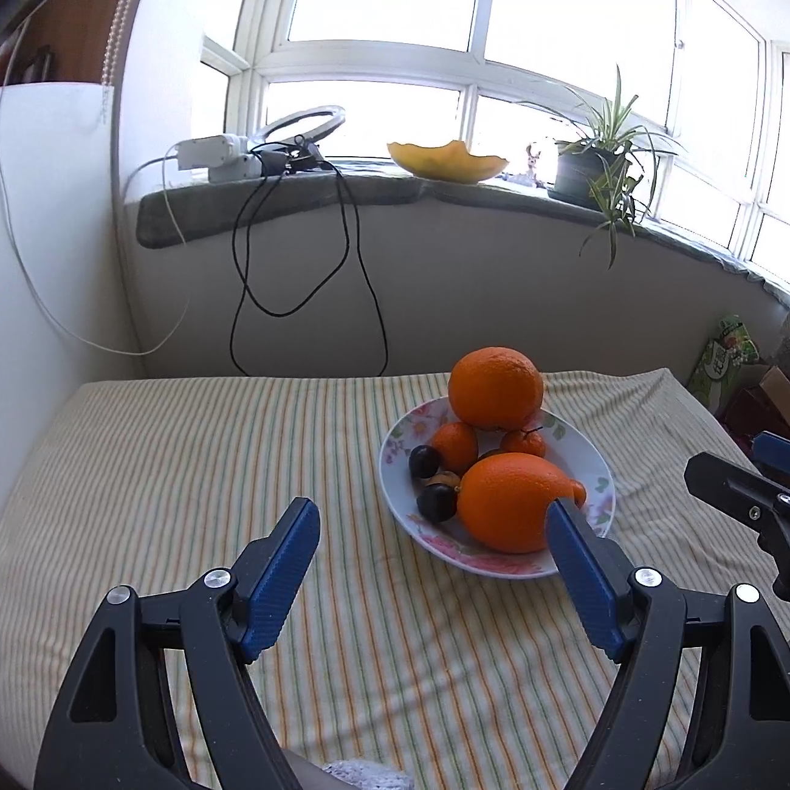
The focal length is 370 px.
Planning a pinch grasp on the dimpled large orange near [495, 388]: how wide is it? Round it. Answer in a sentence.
The real width of the dimpled large orange near [495, 388] is roughly 7 centimetres.

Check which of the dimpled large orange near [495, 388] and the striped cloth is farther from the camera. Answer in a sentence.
Comparing the striped cloth and the dimpled large orange near [495, 388], the more distant object is the dimpled large orange.

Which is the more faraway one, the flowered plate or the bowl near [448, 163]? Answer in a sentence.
Between the bowl near [448, 163] and the flowered plate, the one that lies farther from the camera is the bowl.

